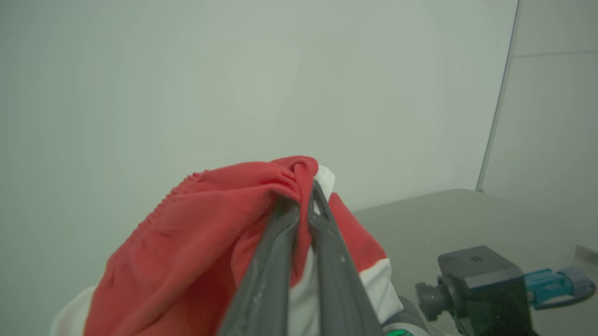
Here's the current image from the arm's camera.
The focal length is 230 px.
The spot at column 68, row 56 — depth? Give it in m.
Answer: Estimated at 0.384 meters.
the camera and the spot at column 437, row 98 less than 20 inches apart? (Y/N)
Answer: N
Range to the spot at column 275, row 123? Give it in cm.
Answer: Around 64.3 centimeters.
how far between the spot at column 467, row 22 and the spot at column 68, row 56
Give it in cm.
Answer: 113.9 centimeters or so.
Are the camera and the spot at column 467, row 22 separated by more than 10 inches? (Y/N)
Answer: Y
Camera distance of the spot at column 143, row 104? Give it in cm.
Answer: About 46.9 centimeters from the camera.
